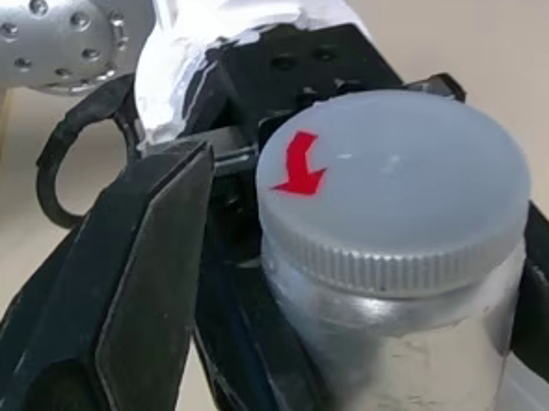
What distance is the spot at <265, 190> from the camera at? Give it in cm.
The camera is 14 centimetres from the spot at <265, 190>.
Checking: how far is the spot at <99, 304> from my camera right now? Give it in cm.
9 centimetres or so.
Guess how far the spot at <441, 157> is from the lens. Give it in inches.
Looks like 6 inches.
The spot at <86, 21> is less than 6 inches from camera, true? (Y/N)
N
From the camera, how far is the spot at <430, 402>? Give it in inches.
The spot at <430, 402> sits about 6 inches away.
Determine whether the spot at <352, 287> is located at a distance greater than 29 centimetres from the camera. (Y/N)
N
